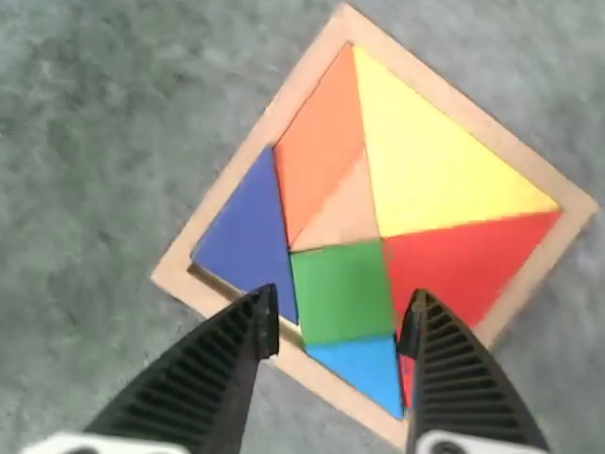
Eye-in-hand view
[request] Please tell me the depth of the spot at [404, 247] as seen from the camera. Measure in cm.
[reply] 16.8 cm
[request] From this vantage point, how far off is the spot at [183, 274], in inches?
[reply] 6.6 in
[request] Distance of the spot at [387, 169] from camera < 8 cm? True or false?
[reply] false
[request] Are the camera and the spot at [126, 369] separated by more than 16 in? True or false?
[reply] false
